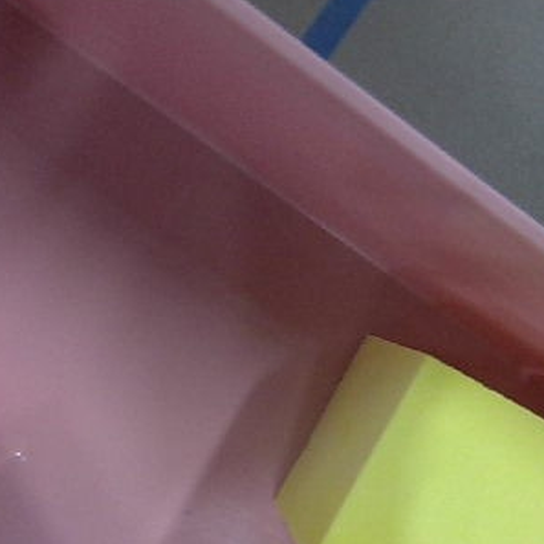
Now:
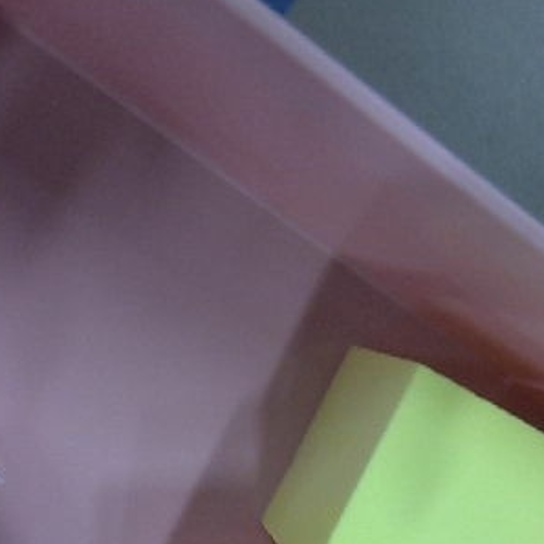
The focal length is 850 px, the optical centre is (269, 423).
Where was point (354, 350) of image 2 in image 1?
[368, 339]
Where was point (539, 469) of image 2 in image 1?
out of view
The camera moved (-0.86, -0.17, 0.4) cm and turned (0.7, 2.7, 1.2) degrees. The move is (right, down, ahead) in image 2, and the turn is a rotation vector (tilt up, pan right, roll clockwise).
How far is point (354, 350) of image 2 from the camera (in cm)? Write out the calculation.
In image 1: (368, 339)
Lens distortion: small
Without the rotation = (368, 339) rotated by (-0.7, -2.7, -1.2) degrees = (326, 348)
Shift in x = 326 - 354 = -28 px
Pixels from centre = 326 - 269 = 57 px
Depth = (focal length * move right - pixels from centre * move ahead) / shift = (850 * (-0.86) - 57 * 0.4) / (-28) = (-731 - 22.8) / (-28) = -753.8 / (-28) = 26.9 cm
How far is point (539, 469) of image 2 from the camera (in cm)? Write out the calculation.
In image 1: out of view, so can't triangulate
Depth by eye: about 22.3 cm
